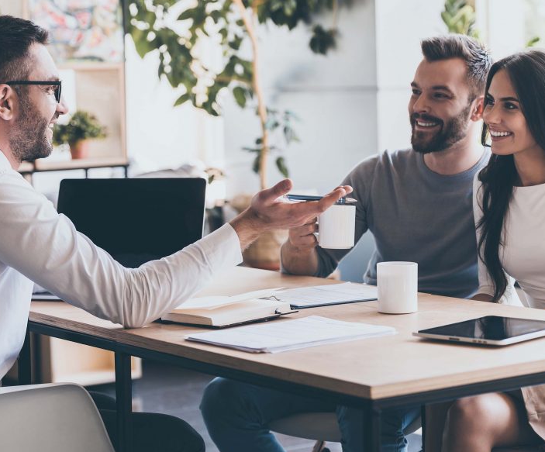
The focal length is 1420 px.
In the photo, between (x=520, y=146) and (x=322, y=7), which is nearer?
(x=520, y=146)

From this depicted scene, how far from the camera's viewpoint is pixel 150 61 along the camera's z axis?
9601mm

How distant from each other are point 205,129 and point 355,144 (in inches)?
120

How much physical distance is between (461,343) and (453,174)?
5.52 feet

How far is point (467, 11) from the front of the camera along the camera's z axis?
6249 mm

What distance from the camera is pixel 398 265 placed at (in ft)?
9.74

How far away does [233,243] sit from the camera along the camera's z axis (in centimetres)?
289

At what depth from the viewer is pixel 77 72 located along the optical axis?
6.49m

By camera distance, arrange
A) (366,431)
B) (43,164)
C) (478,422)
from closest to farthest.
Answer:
(366,431), (478,422), (43,164)

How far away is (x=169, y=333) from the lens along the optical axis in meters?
2.71

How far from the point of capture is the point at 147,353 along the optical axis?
2.68 meters

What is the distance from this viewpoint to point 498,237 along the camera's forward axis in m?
3.65

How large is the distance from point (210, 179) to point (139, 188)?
3462 millimetres

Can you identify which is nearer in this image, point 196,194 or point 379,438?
point 379,438

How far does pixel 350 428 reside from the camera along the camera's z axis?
121 inches

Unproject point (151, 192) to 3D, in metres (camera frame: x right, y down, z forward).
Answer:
(-0.31, -0.09, 3.65)

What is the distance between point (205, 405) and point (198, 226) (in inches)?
17.7

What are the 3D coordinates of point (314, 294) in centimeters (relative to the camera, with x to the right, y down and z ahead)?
(10, 16, 336)

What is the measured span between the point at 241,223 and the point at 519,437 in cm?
70

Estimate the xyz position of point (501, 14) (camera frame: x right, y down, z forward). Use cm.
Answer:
(108, -100, 672)

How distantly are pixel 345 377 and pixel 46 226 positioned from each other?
2.65 feet

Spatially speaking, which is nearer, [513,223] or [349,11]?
[513,223]

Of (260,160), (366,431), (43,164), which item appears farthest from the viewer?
(260,160)
